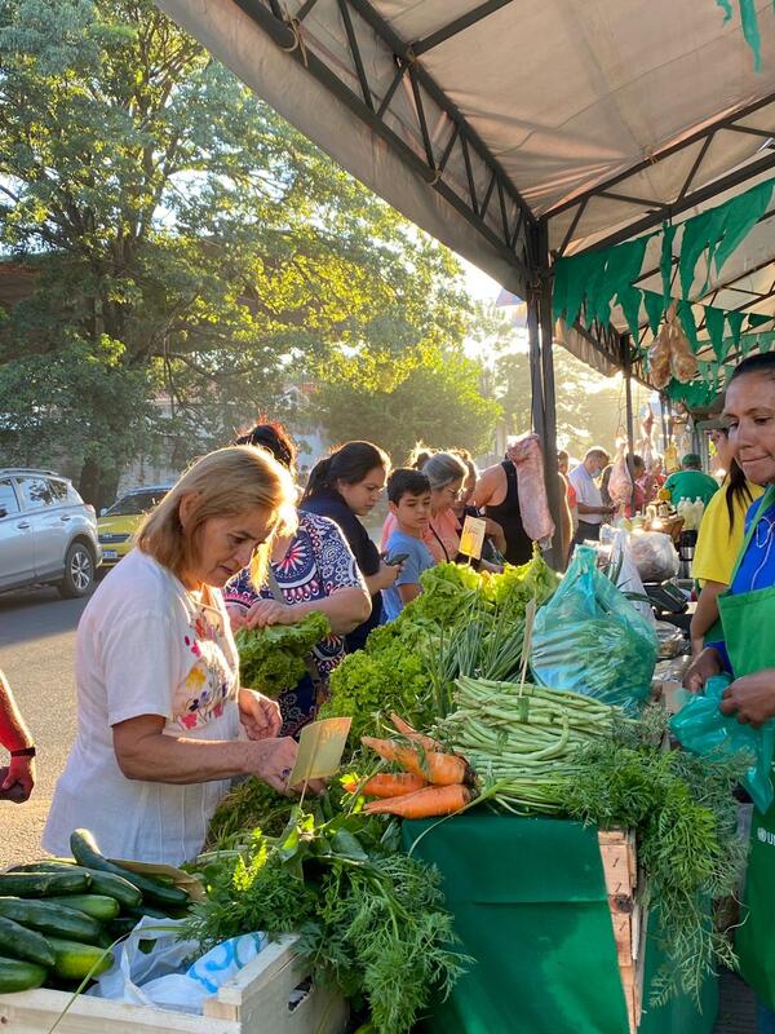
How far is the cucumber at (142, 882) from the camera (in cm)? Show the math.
Edge pixels: (70, 839), (186, 907)
Actual size ~ 28.1 cm
Size in the image = sqrt((186 - 70)**2 + (907 - 839)**2) = 134 px
Focal length ~ 950 px
Distance = focal length * actual size / size in the image = 950 * 28.1 / 134 = 199.2 cm
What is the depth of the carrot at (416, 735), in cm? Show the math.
Edge pixels: (390, 716), (441, 750)
Actual size ~ 14.6 cm
Size in the image = sqrt((441 - 390)**2 + (750 - 716)**2) = 61 px
Distance = focal length * actual size / size in the image = 950 * 14.6 / 61 = 227.4 cm
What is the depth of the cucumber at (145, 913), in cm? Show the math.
Edge pixels: (121, 918), (167, 912)
Actual size ~ 9.1 cm
Size in the image = sqrt((167 - 121)**2 + (918 - 912)**2) = 46 px
Distance = focal length * actual size / size in the image = 950 * 9.1 / 46 = 187.9 cm
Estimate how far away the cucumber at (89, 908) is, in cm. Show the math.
Edge pixels: (51, 898), (113, 920)
Actual size ~ 12.6 cm
Size in the image = sqrt((113 - 51)**2 + (920 - 898)**2) = 66 px
Distance = focal length * actual size / size in the image = 950 * 12.6 / 66 = 181.4 cm
